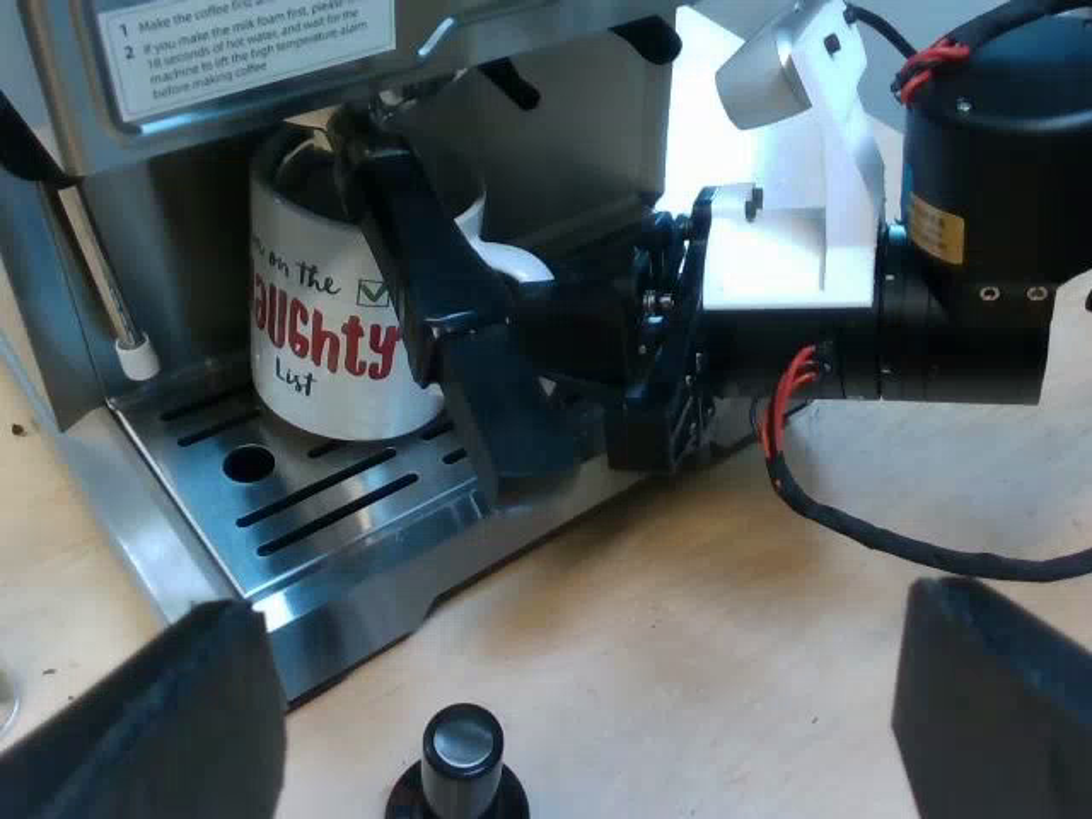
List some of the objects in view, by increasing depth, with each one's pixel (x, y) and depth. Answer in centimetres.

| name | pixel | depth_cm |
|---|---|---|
| silver coffee machine | [130, 130] | 22.5 |
| black coffee tamper | [461, 772] | 30.4 |
| white mug | [328, 355] | 36.0 |

